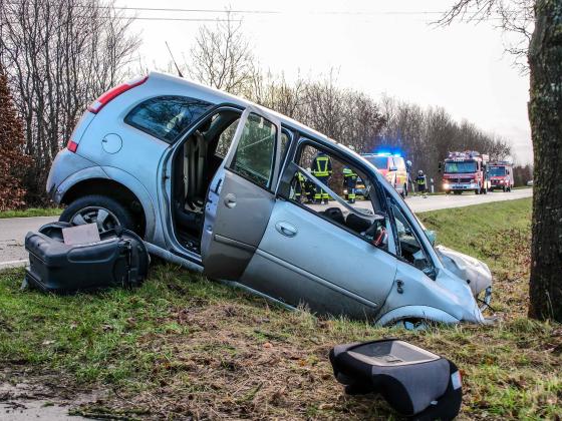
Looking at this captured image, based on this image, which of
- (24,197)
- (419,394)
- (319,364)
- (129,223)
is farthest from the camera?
(24,197)

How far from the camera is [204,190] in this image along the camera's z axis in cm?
693

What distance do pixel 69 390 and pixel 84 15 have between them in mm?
27719

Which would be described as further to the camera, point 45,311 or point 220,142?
point 220,142

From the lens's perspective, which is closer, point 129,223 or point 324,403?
point 324,403

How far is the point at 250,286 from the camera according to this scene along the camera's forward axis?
5604 mm

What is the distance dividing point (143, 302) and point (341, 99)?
4657 cm

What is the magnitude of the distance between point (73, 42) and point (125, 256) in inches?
975

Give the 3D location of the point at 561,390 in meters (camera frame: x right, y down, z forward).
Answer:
(1.57, 1.01, 3.22)

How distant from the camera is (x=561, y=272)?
16.4 ft

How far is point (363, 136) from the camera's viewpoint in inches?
2042

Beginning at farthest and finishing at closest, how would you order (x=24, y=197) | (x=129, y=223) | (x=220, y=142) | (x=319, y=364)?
(x=24, y=197)
(x=220, y=142)
(x=129, y=223)
(x=319, y=364)

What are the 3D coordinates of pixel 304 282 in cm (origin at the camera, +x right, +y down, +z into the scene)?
(22, 68, 547)

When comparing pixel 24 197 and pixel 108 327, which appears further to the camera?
pixel 24 197

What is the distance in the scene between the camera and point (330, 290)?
5.47 metres

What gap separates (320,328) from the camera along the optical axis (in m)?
4.74

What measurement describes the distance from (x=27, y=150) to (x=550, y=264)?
2326cm

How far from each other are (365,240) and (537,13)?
2493 mm

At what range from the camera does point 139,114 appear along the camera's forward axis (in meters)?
6.16

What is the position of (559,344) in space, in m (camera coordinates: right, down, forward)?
(1.97, 0.95, 4.07)

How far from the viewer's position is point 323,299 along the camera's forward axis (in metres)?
5.51

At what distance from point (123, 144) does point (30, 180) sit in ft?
56.9

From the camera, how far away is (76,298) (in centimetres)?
502
